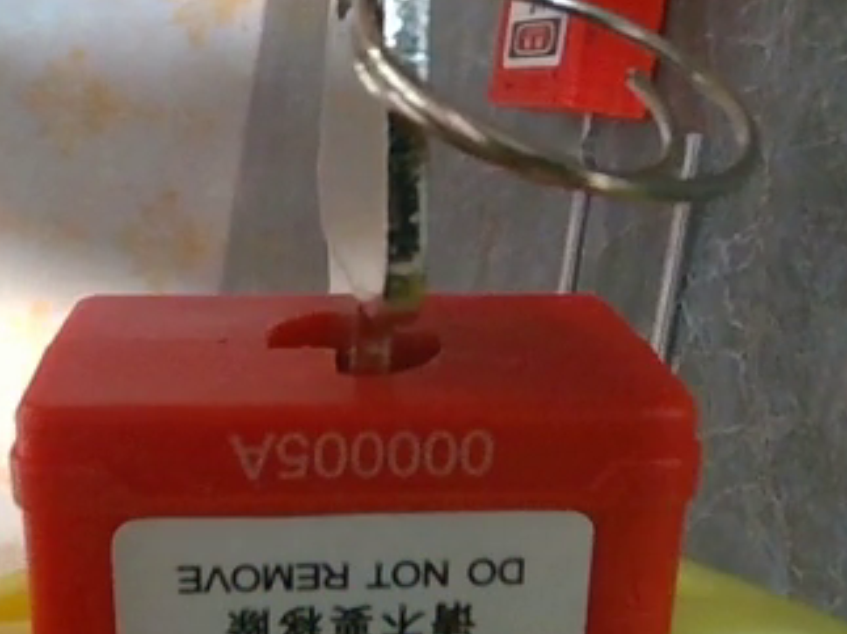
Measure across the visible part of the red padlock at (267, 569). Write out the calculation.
Real size ~ 3.7 cm
Edges: (30, 569), (677, 569)
Size in the image = 677 - 30 = 647 px
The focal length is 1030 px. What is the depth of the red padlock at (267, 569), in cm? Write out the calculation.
Depth = focal length * real size / size in the image = 1030 * 3.7 / 647 = 5.9 cm
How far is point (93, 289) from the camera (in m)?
0.58
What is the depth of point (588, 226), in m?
0.23
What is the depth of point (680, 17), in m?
0.21
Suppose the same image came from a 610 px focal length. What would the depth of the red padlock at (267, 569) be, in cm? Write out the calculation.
Depth = focal length * real size / size in the image = 610 * 3.7 / 647 = 3.5 cm
